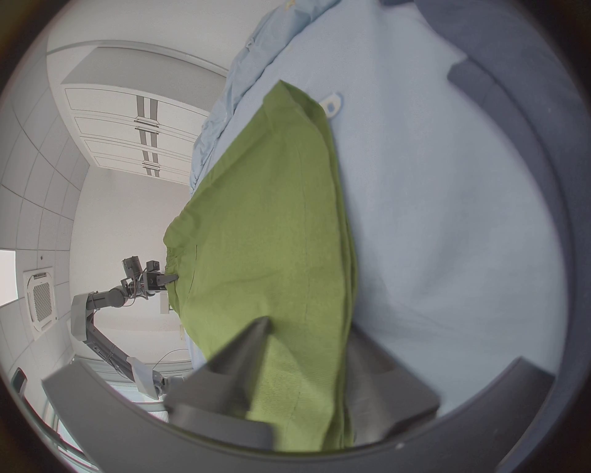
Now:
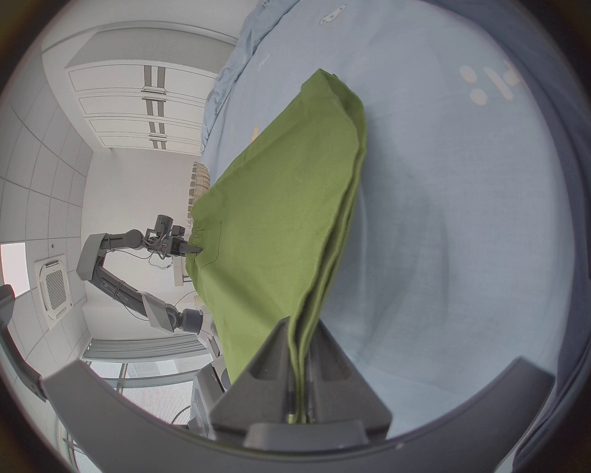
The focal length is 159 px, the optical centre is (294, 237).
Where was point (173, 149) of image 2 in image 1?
[166, 178]
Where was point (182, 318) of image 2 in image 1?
[167, 386]
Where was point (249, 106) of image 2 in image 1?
hidden
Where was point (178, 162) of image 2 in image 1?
[170, 190]
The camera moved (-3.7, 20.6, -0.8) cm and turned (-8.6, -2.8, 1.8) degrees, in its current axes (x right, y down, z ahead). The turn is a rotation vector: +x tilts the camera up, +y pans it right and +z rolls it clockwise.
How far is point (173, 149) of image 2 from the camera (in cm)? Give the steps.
Match in image 1: (166, 178)
Lens distortion: too large to triangulate
Depth ≈ 179.5 cm
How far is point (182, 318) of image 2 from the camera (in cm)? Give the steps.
Match in image 1: (167, 386)
Lens distortion: too large to triangulate
Depth ≈ 41.8 cm
